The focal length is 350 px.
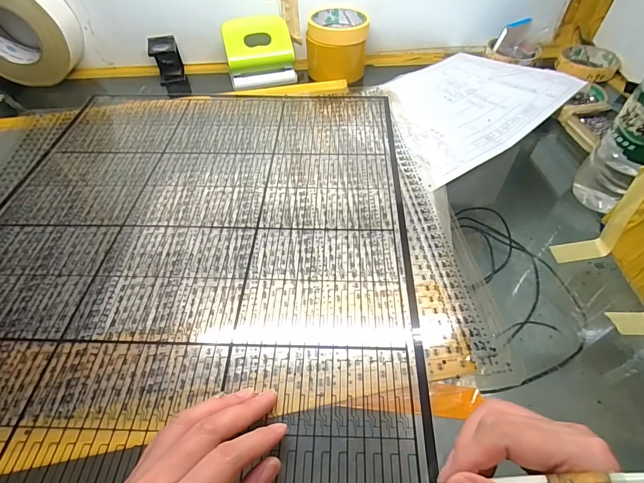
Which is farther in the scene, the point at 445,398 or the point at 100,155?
the point at 100,155

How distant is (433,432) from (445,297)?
107 millimetres

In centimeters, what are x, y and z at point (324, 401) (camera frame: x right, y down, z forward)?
(0.2, 11.3, 24.4)

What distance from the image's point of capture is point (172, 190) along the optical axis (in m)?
0.39

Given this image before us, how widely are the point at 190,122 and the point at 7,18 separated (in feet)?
1.12

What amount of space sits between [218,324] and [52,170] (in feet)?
1.04

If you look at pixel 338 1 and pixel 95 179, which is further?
pixel 338 1

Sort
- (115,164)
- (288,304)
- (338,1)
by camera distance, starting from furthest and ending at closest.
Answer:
(338,1) → (115,164) → (288,304)

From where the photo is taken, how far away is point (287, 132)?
46.3 cm

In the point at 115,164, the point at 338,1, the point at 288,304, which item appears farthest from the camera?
the point at 338,1

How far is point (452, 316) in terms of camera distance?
0.28 meters

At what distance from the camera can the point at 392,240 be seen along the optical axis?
336 millimetres

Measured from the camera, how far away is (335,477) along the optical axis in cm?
21.7

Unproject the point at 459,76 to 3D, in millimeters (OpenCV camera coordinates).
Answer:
(219, -262, 556)

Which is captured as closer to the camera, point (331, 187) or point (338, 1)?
point (331, 187)

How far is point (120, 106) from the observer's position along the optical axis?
0.51m

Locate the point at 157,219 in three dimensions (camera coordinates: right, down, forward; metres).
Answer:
(-0.168, -0.023, 0.364)

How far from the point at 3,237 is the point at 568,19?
0.88m

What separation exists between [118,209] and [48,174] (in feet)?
0.40

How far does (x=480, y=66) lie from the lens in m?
0.56

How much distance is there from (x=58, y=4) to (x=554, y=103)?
71.4 cm

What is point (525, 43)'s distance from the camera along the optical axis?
0.57 meters

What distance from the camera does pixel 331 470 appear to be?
0.719 ft
